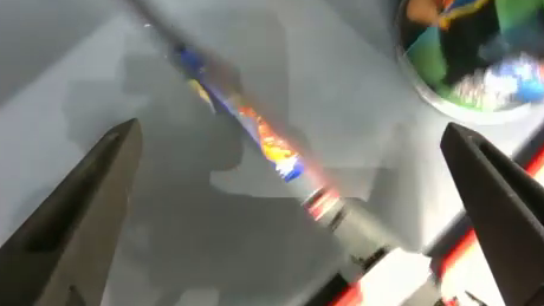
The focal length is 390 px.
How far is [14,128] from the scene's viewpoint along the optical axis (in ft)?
0.484

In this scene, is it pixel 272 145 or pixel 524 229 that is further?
pixel 272 145

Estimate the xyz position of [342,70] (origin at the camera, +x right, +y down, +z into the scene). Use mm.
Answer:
(28, -33, 154)

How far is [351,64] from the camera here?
0.154 meters

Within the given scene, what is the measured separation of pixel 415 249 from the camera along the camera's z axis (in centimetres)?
14.4

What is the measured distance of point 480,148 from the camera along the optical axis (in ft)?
0.373

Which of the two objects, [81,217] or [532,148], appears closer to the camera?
[81,217]

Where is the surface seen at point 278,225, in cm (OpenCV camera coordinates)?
(0.2, 2.7, 14.3)

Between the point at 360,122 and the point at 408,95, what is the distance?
2.2 cm

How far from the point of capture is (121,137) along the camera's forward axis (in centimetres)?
11.1

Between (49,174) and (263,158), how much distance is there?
0.265ft

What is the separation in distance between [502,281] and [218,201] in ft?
0.300

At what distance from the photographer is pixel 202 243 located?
0.141m

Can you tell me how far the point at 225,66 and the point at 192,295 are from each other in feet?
0.286

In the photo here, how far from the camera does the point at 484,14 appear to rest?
0.110m

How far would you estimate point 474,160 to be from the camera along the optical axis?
10.9 cm

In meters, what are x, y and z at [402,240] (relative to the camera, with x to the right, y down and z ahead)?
(0.048, 0.032, 0.143)

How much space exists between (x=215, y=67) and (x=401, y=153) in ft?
0.259

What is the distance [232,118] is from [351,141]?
47 millimetres

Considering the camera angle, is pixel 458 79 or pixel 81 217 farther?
pixel 458 79

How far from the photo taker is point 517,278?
0.091 meters
